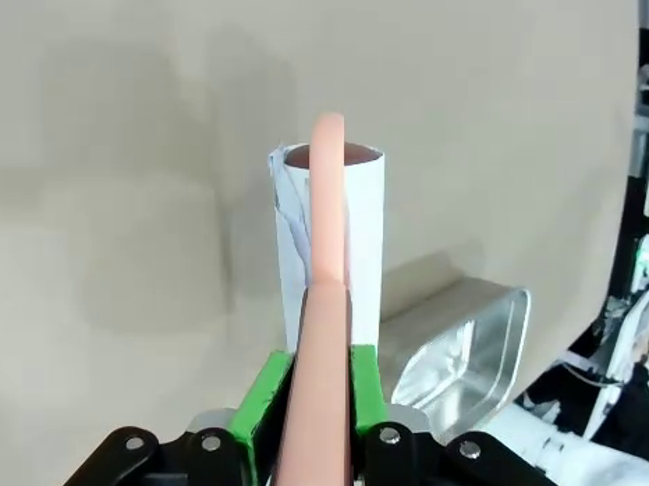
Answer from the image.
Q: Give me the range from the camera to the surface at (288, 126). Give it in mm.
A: 268
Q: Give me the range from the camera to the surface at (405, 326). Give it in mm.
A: 354
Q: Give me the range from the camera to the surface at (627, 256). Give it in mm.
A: 1586
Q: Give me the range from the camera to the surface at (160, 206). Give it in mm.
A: 230
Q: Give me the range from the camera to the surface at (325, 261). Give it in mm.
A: 174
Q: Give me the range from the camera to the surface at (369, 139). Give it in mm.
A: 312
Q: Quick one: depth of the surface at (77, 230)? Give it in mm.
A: 205
